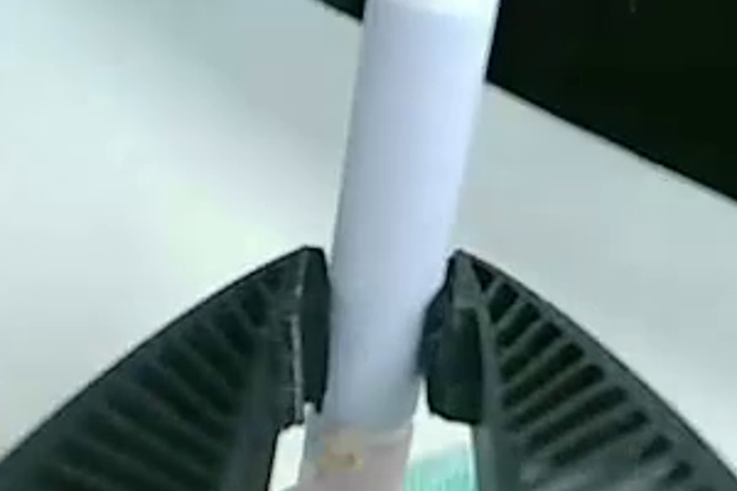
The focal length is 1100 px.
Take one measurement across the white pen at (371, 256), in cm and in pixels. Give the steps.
True size ≈ 1.4 cm
Edges: (332, 249), (444, 269)
Size in pixels = sqrt((444 - 332)^2 + (269 - 249)^2) = 114 px
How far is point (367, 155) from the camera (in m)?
0.127
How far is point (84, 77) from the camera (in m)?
0.507
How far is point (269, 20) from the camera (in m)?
0.554
